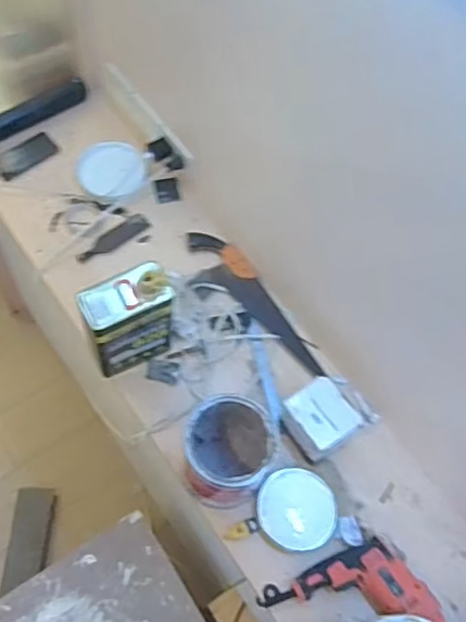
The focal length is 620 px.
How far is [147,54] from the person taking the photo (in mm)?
1372

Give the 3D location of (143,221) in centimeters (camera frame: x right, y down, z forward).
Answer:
(-22.0, -21.7, 149.8)

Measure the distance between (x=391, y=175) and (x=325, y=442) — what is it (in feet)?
1.66

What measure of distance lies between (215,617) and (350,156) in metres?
1.05

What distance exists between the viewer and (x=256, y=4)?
3.682 feet

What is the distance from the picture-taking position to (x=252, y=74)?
1.23 meters

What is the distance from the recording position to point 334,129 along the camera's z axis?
1145 mm

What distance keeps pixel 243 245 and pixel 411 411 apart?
0.53 metres

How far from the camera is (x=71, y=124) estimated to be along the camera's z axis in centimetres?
160.1

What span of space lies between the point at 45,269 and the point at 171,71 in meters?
0.53

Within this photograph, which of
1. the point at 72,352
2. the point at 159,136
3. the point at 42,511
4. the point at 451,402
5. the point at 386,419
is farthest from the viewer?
the point at 42,511

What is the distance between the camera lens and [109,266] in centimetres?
144.9

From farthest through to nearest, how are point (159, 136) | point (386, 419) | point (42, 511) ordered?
point (42, 511) > point (159, 136) > point (386, 419)

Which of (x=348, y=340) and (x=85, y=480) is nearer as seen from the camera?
(x=348, y=340)

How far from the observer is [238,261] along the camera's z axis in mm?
1455

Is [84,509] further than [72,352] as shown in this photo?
Yes

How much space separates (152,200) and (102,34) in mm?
396

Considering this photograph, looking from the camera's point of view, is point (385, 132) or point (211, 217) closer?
point (385, 132)

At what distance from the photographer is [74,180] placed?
1621mm

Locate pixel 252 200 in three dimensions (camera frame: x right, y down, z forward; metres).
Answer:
(0.040, -0.247, 1.391)

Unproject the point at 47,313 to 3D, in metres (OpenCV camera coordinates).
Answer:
(-0.538, 0.006, 1.746)

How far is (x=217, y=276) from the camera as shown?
1.44 meters

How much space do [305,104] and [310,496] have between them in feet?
2.44
